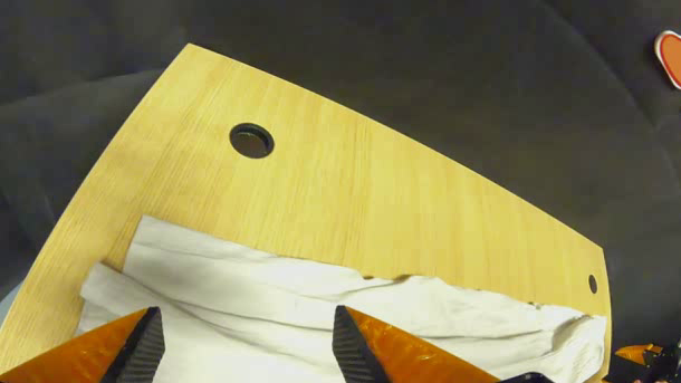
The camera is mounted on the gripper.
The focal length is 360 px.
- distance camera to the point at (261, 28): 17.5in.
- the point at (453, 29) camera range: 16.2in.
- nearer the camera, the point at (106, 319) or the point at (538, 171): The point at (106, 319).
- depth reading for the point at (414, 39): 17.2in.
